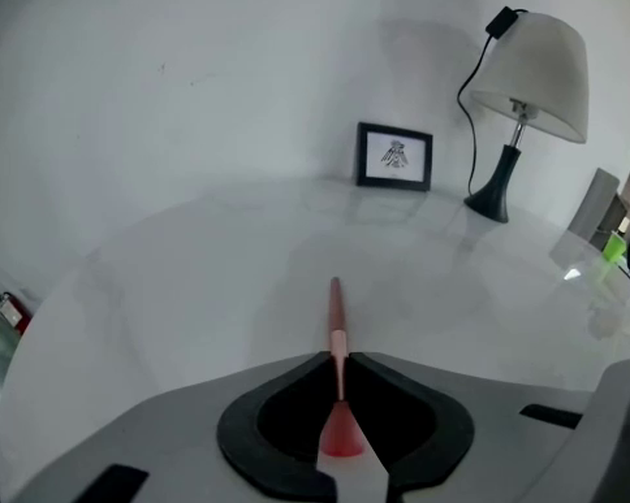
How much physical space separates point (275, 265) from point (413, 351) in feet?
0.422

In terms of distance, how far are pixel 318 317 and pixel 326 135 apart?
0.313 m

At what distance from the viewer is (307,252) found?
0.190 m

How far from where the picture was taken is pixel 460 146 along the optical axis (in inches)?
12.99

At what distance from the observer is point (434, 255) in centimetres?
19.2

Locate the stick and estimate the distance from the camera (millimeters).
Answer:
[335,309], 134 millimeters

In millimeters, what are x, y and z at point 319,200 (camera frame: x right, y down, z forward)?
(6, -74, 282)

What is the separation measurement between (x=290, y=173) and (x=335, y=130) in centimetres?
11.1

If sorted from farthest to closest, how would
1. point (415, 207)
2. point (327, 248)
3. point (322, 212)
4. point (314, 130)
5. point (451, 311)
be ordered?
1. point (314, 130)
2. point (415, 207)
3. point (322, 212)
4. point (327, 248)
5. point (451, 311)

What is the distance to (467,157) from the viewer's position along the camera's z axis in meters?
0.343

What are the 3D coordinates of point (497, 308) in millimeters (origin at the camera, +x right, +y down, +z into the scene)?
(165, 52, 132)

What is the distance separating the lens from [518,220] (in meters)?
0.301

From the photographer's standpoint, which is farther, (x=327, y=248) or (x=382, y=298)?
(x=327, y=248)

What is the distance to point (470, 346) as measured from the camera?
0.108 meters

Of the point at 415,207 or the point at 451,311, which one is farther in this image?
the point at 415,207

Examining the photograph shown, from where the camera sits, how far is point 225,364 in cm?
10.4

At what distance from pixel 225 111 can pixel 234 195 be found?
150 millimetres

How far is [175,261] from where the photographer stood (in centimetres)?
17.5
